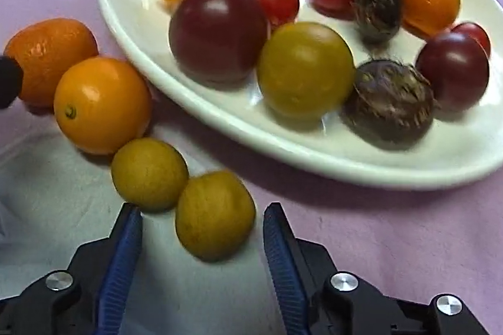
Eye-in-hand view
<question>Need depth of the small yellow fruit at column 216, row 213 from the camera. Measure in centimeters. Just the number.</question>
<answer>10.8</answer>
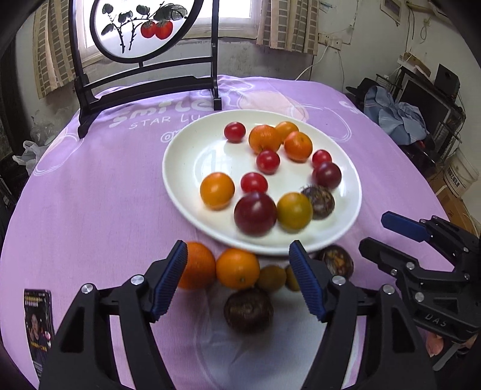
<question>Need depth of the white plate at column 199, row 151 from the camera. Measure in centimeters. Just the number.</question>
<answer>25.6</answer>
